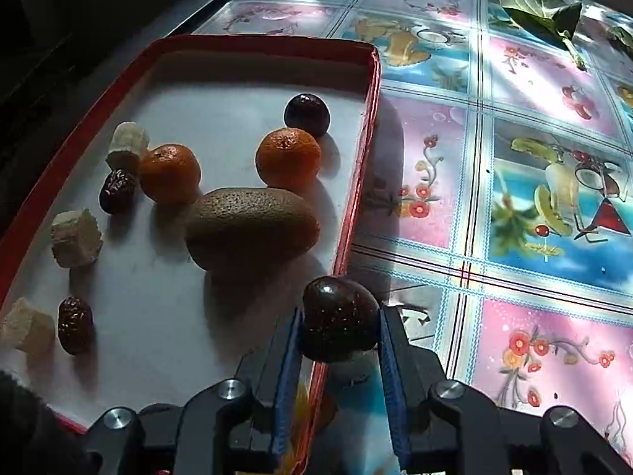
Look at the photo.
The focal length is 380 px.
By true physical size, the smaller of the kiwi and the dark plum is the dark plum.
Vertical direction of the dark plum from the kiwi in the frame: down
